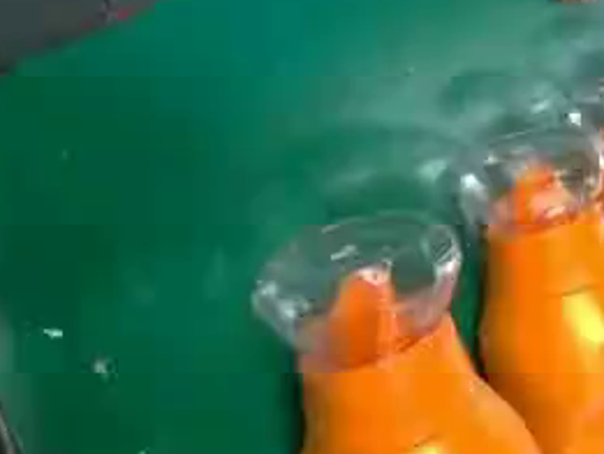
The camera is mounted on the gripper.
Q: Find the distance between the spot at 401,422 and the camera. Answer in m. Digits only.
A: 0.282
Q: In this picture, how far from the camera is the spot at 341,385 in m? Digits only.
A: 0.283
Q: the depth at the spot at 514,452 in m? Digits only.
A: 0.298
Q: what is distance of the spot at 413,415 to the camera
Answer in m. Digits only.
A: 0.282
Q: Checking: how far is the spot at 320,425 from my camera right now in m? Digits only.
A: 0.290
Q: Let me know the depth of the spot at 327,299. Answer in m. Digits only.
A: 0.277
